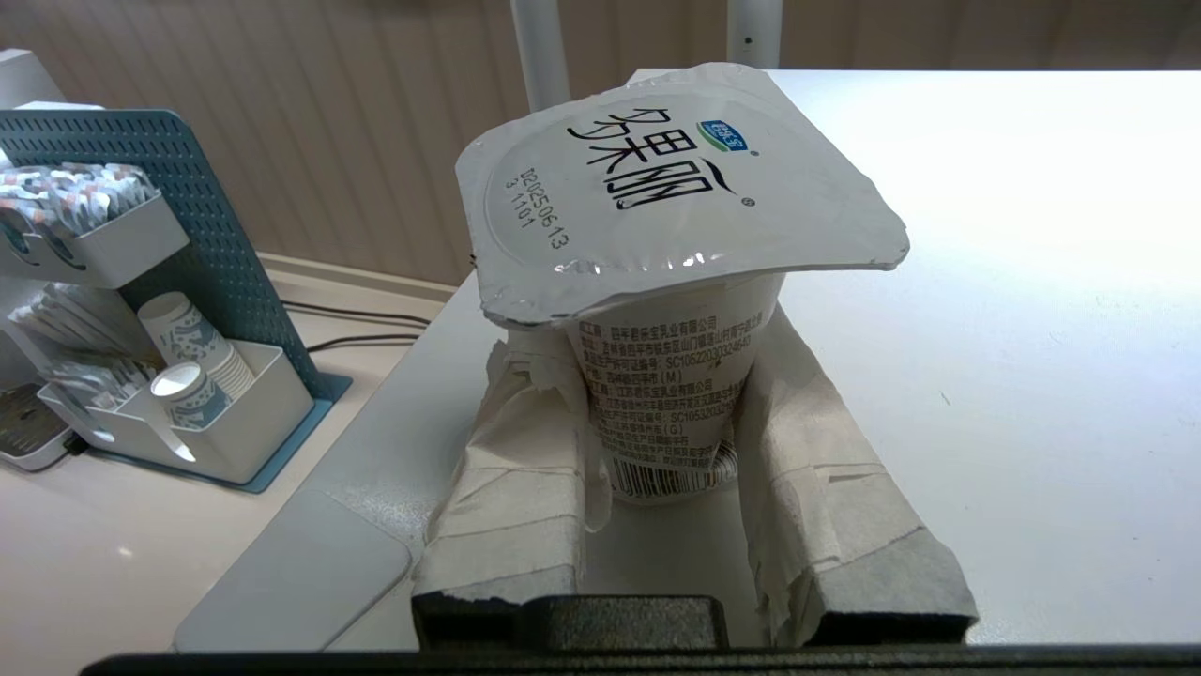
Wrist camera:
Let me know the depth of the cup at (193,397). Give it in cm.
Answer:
67.9
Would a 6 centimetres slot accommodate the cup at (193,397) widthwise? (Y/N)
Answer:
N
